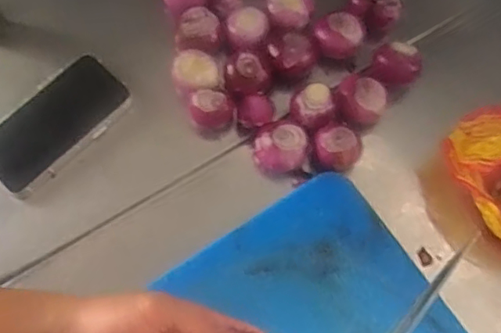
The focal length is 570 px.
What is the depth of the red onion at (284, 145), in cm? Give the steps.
Edge pixels: (252, 148), (309, 148)
True size: about 5.8 cm
Size in the image = 309 - 252 = 57 px
Distance = focal length * true size / size in the image = 570 * 5.8 / 57 = 58.0 cm
